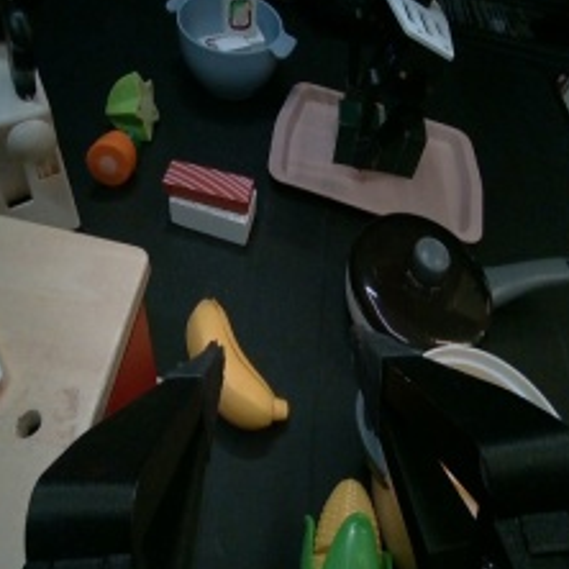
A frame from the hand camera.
Camera distance of point (244, 280)? No need to be exact. 34 centimeters
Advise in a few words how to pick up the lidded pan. Grip its long grey handle, keeping it level.
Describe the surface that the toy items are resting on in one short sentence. The items are resting on a dark, nearly black surface.
depth of point (221, 536)
No need to be exact. 24 centimeters
Is point (93, 37) at less than 90 centimeters from the camera? Yes or no? yes
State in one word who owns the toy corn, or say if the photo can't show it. Unknown
Given point (472, 124) and the banana seen at (242, 372), return the one closer to the camera. the banana seen at (242, 372)
